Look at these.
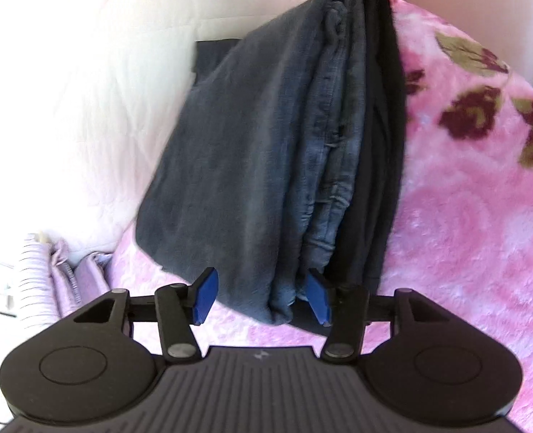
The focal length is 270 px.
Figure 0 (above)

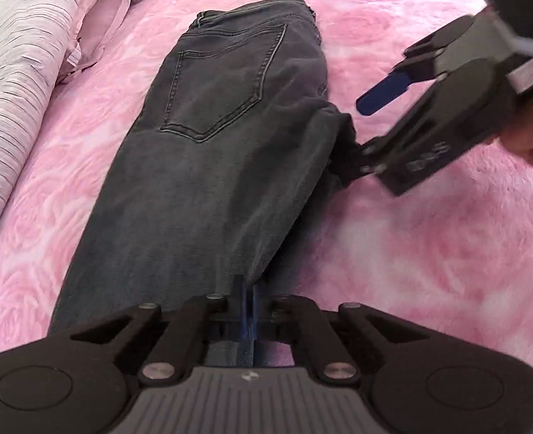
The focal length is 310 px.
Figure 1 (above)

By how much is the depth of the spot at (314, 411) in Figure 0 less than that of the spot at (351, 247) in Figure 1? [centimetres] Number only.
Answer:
14.7
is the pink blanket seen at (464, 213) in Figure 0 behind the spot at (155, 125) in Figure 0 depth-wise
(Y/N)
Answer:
N
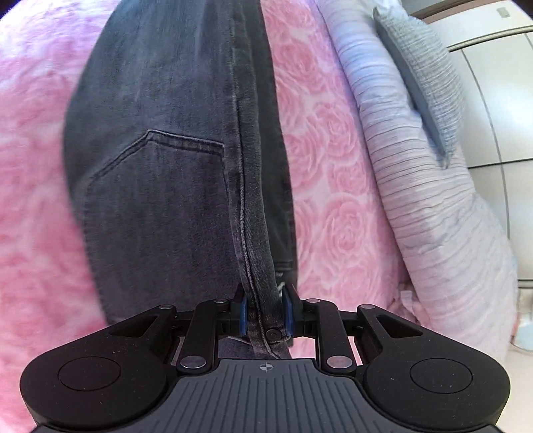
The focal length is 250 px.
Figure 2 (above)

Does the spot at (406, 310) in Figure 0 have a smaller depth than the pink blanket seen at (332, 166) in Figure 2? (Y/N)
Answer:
Y
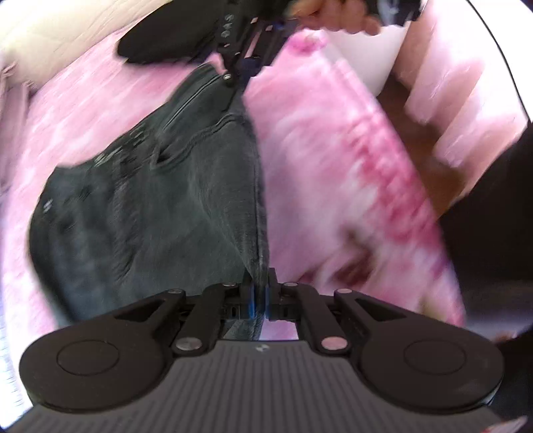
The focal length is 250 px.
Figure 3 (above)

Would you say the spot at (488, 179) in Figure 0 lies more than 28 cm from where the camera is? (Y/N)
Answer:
N
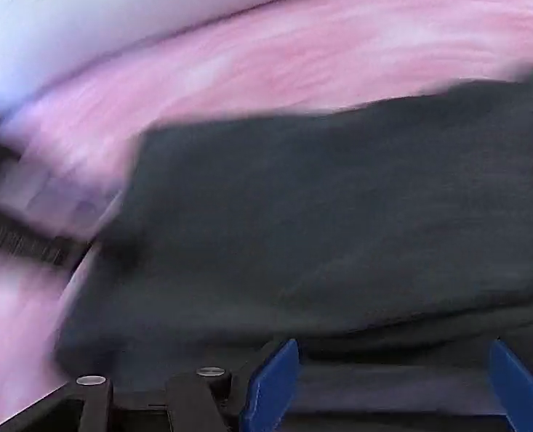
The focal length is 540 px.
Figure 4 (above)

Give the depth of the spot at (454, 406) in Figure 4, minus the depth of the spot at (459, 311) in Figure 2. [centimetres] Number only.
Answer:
-14.5
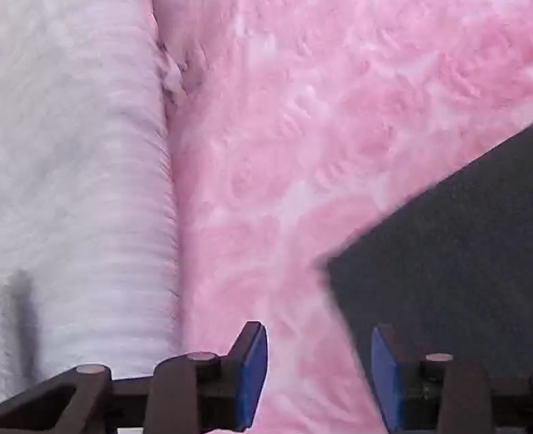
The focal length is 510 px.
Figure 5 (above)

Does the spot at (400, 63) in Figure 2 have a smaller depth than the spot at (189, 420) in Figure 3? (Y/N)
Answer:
N
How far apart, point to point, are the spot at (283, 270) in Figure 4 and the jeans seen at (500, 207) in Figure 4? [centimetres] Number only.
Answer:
11.8
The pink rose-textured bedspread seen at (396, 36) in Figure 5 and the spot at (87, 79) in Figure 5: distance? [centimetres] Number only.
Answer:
36.2
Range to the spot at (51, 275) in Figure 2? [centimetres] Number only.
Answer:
15.4
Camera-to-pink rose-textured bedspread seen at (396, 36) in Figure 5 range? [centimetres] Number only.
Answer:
52.3
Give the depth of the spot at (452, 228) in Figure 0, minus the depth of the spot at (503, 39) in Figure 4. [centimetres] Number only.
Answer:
-19.9
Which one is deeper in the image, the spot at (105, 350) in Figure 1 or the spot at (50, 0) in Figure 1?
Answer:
spot at (50, 0) in Figure 1
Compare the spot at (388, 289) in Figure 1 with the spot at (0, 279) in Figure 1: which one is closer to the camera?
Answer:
spot at (388, 289) in Figure 1
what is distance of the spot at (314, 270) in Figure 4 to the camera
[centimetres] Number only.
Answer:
27.4
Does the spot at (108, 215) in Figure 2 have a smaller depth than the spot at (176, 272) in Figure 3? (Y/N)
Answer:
Y
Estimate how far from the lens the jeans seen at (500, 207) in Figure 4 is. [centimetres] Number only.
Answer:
25.8
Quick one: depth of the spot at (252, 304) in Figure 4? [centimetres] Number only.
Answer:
27.3
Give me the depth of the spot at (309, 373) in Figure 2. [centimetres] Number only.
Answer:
5.4
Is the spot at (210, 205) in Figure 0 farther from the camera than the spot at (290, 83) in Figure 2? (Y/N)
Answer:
N
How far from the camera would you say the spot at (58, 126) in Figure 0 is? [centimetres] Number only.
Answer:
37.4
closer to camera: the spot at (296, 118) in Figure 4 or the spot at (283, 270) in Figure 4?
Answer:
spot at (283, 270) in Figure 4
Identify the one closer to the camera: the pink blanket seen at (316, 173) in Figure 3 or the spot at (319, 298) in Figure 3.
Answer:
spot at (319, 298) in Figure 3
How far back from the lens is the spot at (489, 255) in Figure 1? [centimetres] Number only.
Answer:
15.8
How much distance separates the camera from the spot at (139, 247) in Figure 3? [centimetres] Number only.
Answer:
26.2
